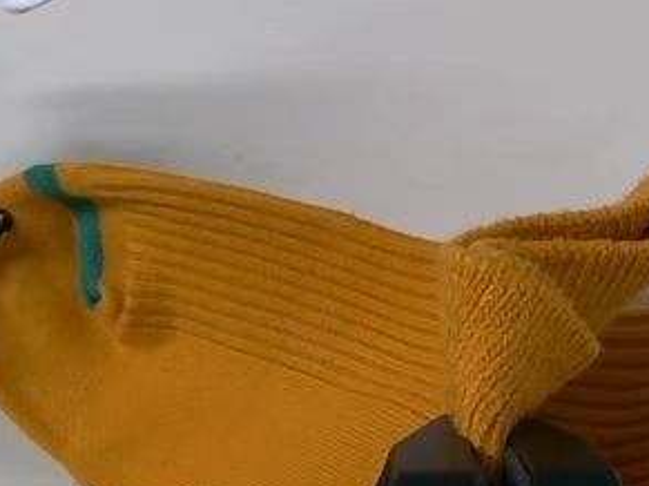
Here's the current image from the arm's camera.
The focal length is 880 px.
[request] Give a pixel on the bunched cuff, and its distance along the optical axis in cm. Write null for anything that's not in the picture.
[reply] <507, 335>, 8.7 cm
[request] I want the one farther from the camera, pixel <375, 328> or pixel <641, 3>.
[reply] Pixel <641, 3>.
[request] what is distance between pixel <244, 32> and pixel <97, 10>
[reply] Roughly 10.5 cm.
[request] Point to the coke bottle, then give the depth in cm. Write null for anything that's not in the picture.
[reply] null
